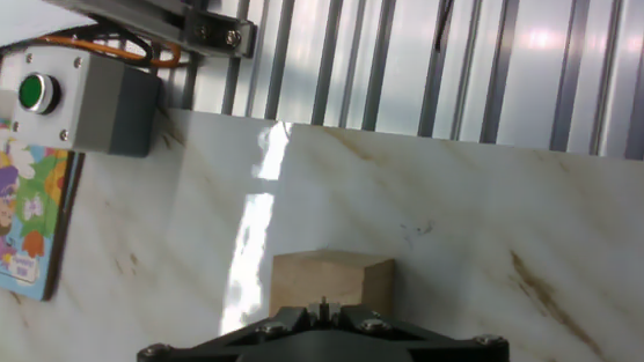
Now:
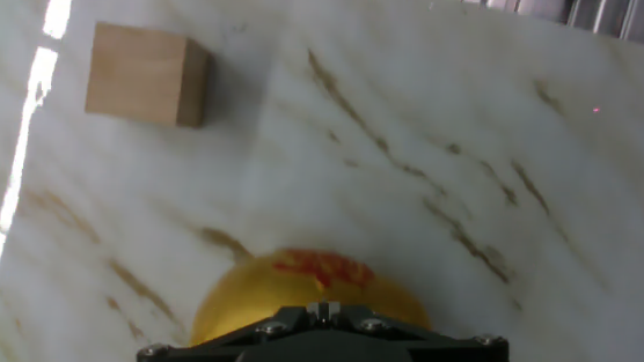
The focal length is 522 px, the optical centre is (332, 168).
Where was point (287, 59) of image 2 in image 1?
[485, 264]
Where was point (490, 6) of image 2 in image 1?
out of view
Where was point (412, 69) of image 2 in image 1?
out of view
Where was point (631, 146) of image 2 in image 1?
out of view
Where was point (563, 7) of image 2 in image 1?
out of view
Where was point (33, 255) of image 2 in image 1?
out of view
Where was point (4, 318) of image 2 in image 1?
out of view
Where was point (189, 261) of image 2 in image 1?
out of view
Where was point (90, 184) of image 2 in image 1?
out of view
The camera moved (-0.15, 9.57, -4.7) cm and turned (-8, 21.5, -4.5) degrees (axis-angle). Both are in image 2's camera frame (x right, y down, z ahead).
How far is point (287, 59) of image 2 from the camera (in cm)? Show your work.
Match in image 1: (485, 264)
Lens distortion: small
Corrected for the turn = (485, 264) rotated by (8, -21.5, 4.5) degrees = (279, 191)
Disparity in y = 191 - 59 = 132 px
Pixels from centre = 191 - 168 = 23 px
Depth = (focal length · move down - pixels from centre · move ahead) / disparity = (522 · 9.57 - 23 · (-4.7)) / 132 = (4995.54 - (-108.1)) / 132 = 5103.64 / 132 = 38.7 cm
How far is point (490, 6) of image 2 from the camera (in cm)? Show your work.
Match in image 1: out of view, so can't triangulate
Estimated depth ≈ 38.5 cm
